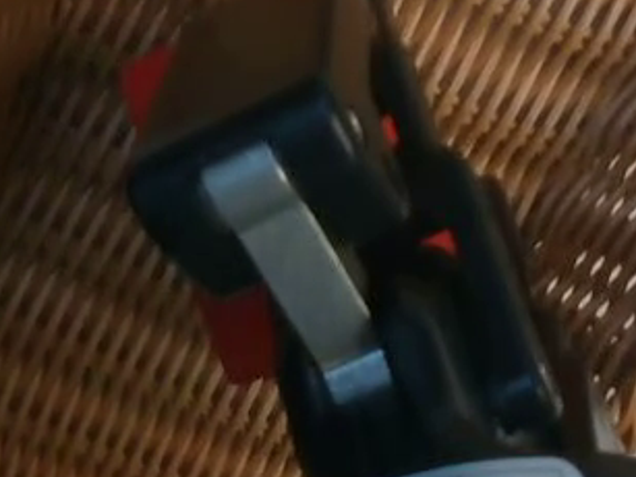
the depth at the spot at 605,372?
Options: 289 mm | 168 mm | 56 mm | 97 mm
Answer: 289 mm
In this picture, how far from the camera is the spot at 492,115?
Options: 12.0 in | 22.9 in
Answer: 12.0 in
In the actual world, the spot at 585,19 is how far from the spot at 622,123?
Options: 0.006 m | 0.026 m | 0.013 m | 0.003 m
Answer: 0.026 m
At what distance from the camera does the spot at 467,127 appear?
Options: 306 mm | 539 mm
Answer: 306 mm
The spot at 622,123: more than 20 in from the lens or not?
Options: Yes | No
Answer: No
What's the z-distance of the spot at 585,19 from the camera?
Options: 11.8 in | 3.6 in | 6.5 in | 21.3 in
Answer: 11.8 in
